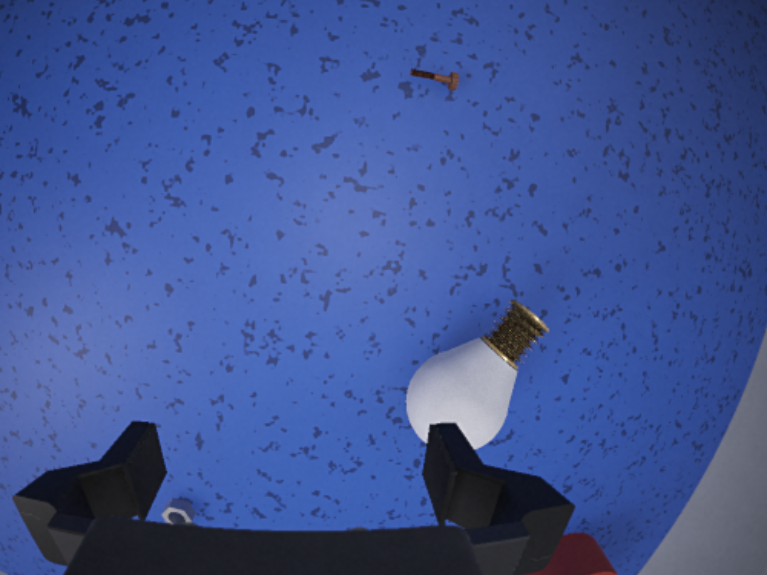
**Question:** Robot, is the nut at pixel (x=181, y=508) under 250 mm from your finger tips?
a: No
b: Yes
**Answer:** b

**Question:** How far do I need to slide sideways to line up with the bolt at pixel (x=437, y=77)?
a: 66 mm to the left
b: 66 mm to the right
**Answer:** b

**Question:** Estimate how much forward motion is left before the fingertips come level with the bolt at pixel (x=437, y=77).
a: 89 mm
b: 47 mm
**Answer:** a

